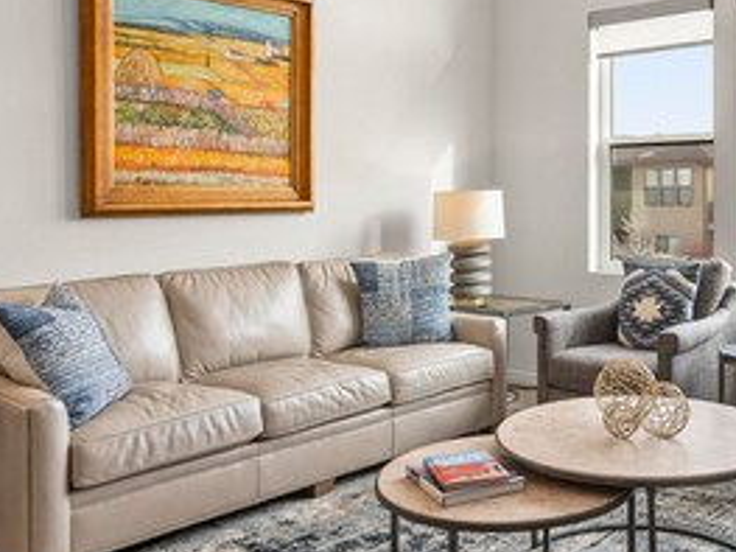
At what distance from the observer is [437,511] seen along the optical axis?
2.16 m

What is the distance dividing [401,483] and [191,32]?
2472 mm

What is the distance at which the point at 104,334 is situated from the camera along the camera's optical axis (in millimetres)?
3428

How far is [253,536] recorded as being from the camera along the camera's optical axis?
3.23 meters

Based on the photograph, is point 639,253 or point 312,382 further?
point 639,253

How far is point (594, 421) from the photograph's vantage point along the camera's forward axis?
8.71ft

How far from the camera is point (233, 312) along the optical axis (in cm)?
393

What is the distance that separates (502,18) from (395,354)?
7.97ft

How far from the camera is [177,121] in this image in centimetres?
406

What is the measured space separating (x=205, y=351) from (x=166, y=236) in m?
0.60

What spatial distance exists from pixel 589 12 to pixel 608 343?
1.93 meters

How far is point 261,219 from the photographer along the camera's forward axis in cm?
442

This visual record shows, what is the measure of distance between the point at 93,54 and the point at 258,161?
87 cm

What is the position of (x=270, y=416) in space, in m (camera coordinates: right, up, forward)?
(-0.32, -0.49, 3.38)

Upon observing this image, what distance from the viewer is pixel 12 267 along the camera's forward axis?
3740 mm

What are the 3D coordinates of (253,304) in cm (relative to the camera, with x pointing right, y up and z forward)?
(-46, -11, 399)

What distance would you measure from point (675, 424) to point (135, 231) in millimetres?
2509

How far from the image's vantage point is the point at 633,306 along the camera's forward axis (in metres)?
4.05

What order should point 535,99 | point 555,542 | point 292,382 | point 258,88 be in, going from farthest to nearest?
point 535,99
point 258,88
point 292,382
point 555,542

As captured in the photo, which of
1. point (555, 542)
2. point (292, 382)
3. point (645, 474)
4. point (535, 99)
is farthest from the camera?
point (535, 99)

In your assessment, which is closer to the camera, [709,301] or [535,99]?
[709,301]

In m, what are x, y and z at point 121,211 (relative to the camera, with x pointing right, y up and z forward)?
(-0.97, 0.28, 3.92)

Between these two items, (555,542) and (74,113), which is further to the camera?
(74,113)
